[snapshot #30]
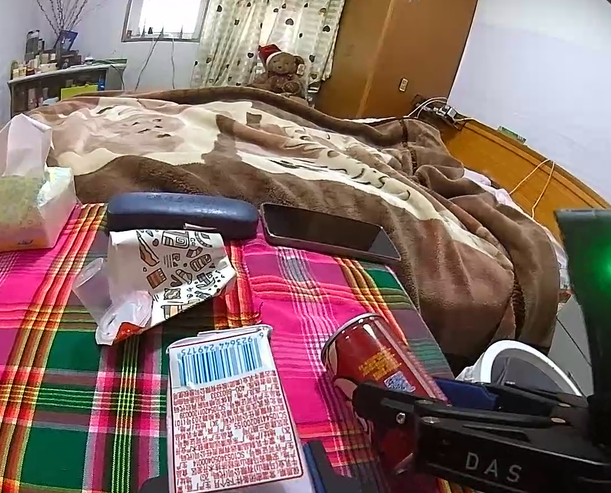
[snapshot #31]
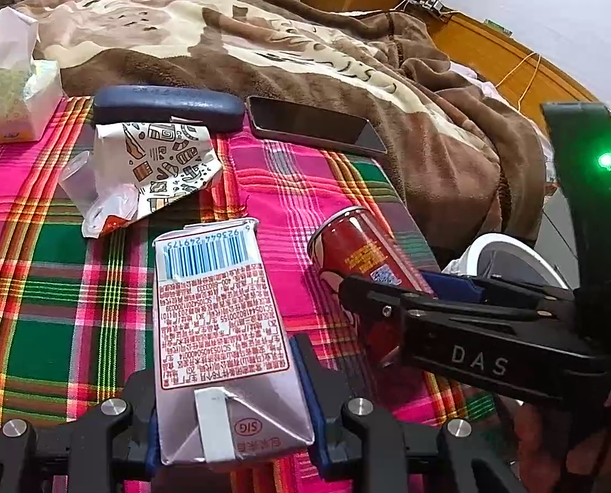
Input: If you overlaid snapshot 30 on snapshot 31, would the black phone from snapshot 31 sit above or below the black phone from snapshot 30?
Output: Above
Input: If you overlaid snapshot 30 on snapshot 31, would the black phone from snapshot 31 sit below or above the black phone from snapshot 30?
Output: Above
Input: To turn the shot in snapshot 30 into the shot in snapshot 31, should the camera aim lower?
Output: Yes
